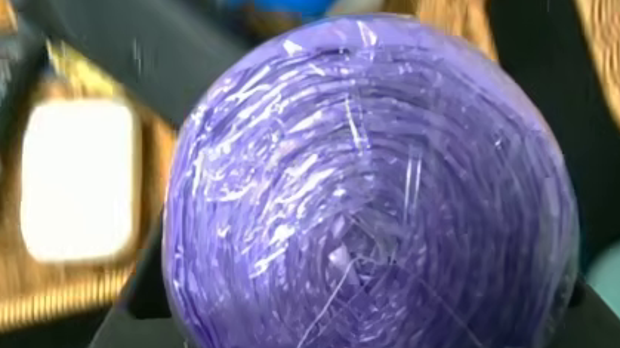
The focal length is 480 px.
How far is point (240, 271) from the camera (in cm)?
7.0
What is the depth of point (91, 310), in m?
0.283
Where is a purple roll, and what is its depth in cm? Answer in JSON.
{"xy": [372, 218], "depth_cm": 6.6}
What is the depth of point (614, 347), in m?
0.075
